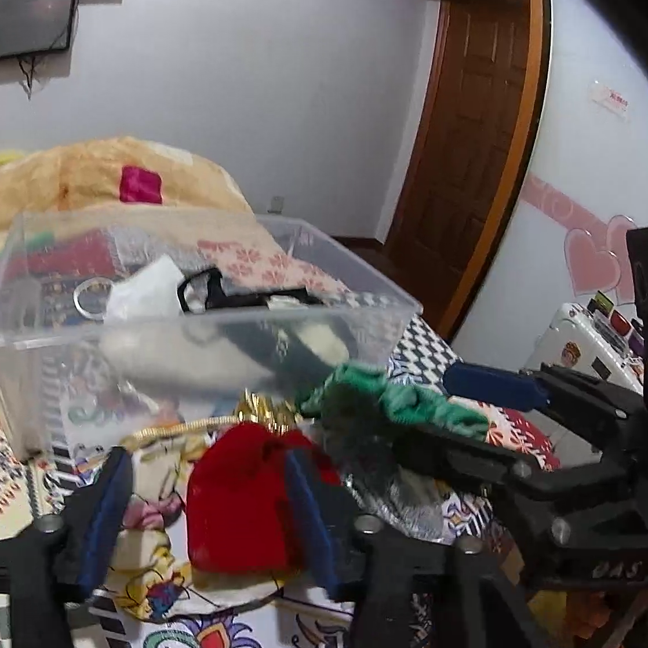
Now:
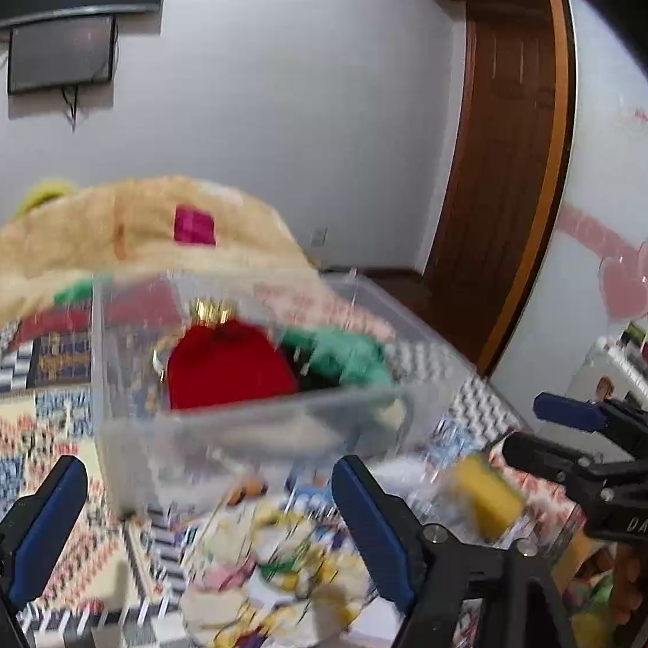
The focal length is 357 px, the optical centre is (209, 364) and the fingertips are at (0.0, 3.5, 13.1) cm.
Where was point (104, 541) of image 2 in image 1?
[6, 482]
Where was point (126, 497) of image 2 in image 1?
[30, 437]
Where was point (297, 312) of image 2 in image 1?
[242, 266]
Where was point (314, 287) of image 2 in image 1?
[262, 242]
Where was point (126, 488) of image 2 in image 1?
[27, 425]
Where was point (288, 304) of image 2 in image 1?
[233, 257]
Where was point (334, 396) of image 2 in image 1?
[252, 315]
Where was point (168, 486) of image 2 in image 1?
[79, 425]
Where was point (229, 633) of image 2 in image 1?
[141, 582]
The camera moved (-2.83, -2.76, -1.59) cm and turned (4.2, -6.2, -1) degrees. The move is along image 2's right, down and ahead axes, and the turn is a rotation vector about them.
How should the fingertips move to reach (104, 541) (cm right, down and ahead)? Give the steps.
Match in image 1: (6, 482)
Lens distortion: too large to triangulate
Depth by eye ≈ 17.2 cm
Right of the camera ≈ -5.8 cm
Down from the camera ≈ 9.6 cm
From the fingertips = (right, down, depth) − fingertips = (-5.8, 9.6, 17.2) − (0.0, 3.5, 13.1) = (-5.8, 6.1, 4.1) cm
Would closing now pinch that exact spot? no
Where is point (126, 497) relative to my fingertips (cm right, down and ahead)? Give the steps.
Match in image 1: (30, 437)
Lens distortion: too large to triangulate
Depth by eye ≈ 17.7 cm
Right of the camera ≈ -4.4 cm
Down from the camera ≈ 7.1 cm
From the fingertips = (right, down, depth) − fingertips = (-4.4, 7.1, 17.7) − (0.0, 3.5, 13.1) = (-4.4, 3.6, 4.6) cm
Would closing now pinch that exact spot? no
